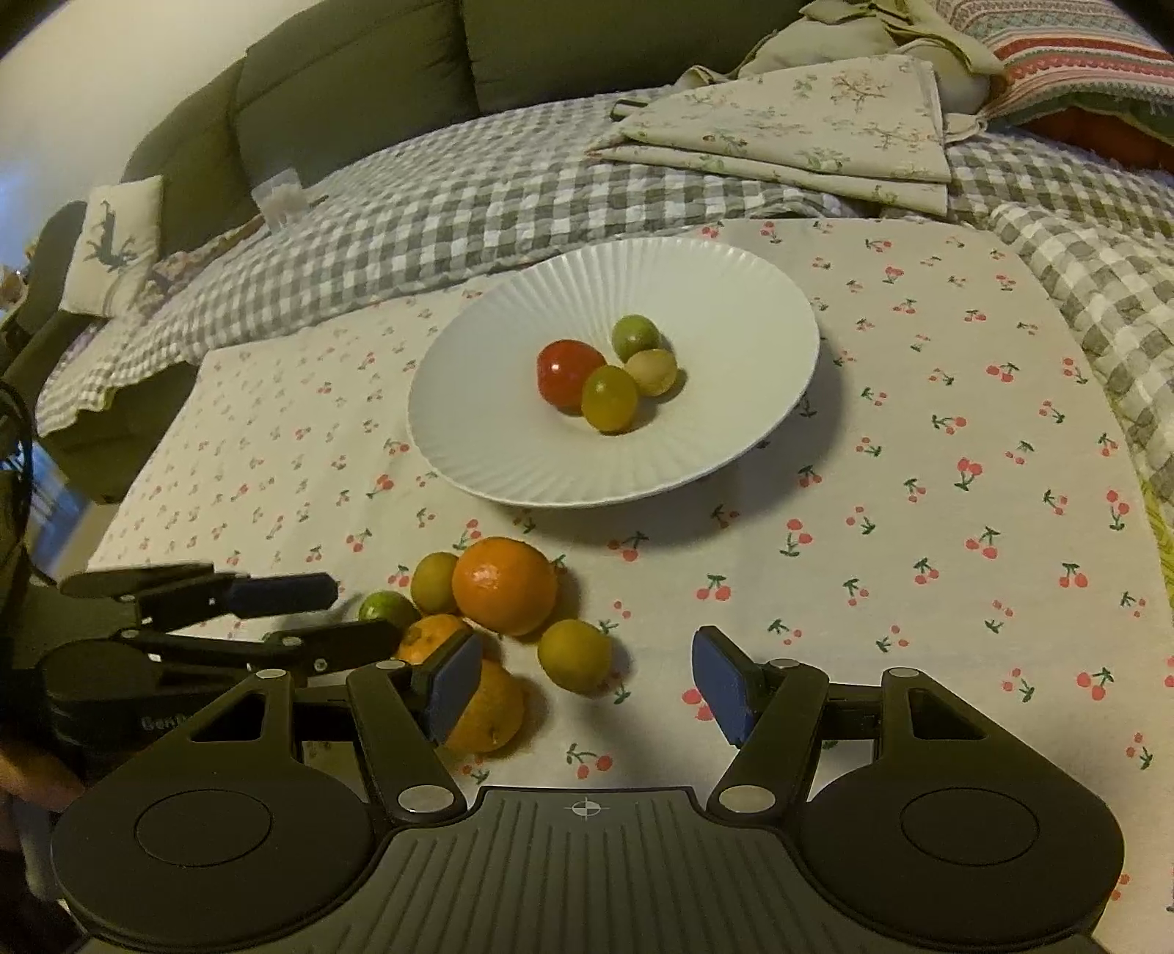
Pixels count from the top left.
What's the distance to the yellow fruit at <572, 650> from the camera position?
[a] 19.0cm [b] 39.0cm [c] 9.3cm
a
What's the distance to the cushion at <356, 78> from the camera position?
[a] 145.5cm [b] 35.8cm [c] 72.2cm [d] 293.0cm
c
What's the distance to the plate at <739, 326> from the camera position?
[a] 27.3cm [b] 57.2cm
a
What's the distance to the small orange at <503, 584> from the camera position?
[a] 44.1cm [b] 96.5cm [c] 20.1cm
c
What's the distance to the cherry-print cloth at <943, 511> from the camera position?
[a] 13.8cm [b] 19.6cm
b
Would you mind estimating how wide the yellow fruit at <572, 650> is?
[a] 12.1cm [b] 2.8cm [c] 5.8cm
b
